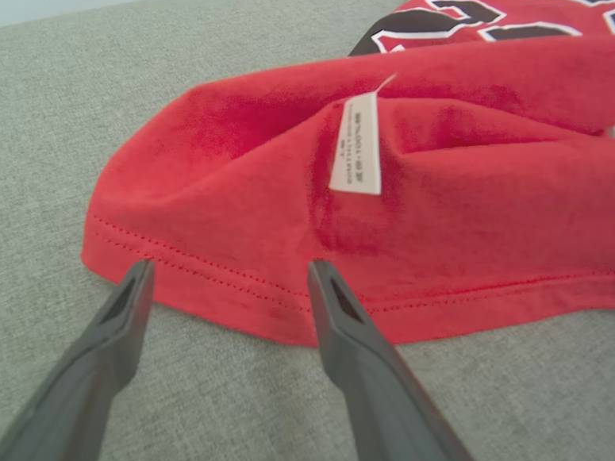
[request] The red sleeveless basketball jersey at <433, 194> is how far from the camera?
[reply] Approximately 124 millimetres.
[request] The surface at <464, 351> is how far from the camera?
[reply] Approximately 143 millimetres.
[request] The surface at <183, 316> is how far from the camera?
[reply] Approximately 123 millimetres.
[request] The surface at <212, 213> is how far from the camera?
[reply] Approximately 111 millimetres.
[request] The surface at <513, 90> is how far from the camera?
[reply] Approximately 145 millimetres.
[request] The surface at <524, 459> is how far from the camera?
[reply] Approximately 132 millimetres.
